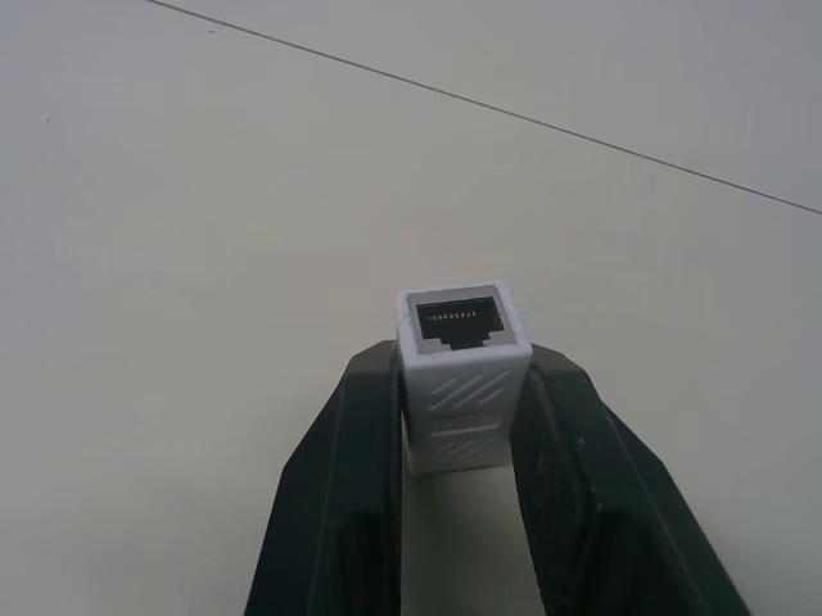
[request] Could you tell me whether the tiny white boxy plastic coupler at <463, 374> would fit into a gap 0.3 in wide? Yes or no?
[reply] No
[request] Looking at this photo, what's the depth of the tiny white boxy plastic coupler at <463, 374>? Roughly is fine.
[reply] 8 cm
